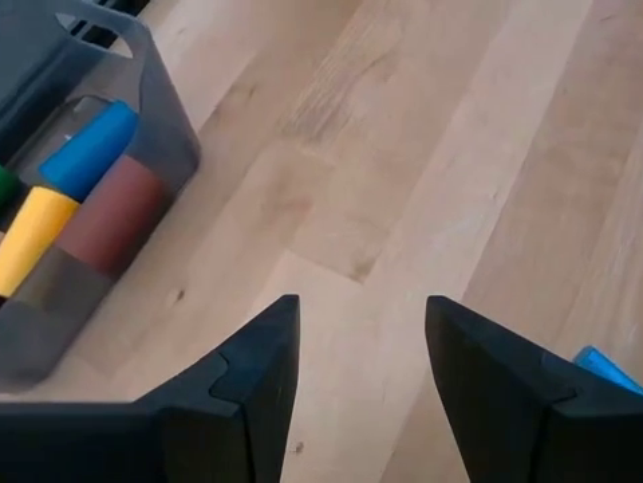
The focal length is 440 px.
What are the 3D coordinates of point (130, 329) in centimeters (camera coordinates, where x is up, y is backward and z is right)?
(-4.7, -23.3, -10.3)

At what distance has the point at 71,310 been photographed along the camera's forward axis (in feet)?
0.73

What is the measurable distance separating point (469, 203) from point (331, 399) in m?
0.12

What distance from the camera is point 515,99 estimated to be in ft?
0.84

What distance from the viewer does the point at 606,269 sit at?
20.9 cm

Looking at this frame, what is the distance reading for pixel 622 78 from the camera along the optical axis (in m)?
0.25

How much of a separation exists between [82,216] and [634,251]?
0.27 m

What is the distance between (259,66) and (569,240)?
0.22 metres

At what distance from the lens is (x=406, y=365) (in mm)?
205

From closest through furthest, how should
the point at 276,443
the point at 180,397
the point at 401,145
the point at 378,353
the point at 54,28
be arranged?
the point at 180,397 → the point at 276,443 → the point at 378,353 → the point at 401,145 → the point at 54,28

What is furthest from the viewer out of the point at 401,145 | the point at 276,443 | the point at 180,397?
the point at 401,145

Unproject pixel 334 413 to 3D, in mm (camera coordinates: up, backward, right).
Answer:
(-80, -201, 6)

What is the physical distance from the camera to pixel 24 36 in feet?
0.89

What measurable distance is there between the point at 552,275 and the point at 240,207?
0.17m

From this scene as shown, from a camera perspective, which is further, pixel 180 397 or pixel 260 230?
pixel 260 230

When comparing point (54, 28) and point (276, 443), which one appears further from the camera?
point (54, 28)

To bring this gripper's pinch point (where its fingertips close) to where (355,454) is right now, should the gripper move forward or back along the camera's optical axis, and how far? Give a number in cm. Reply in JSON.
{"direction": "forward", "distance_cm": 8.4}

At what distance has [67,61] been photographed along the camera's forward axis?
0.30 meters

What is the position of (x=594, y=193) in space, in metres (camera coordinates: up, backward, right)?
(0.025, -0.225, 0.142)

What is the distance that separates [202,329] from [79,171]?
0.377 feet

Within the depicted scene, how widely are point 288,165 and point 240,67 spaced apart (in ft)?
0.29

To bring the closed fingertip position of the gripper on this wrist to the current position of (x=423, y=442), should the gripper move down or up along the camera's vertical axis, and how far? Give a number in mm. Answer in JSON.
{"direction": "down", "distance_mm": 69}

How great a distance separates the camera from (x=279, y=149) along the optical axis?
0.27m

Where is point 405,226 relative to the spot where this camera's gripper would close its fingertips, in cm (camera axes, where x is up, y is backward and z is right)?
(2.8, -12.4, 3.5)

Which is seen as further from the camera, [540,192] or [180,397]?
[540,192]

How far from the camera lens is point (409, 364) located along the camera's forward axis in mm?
205

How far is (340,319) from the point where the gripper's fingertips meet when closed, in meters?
0.11
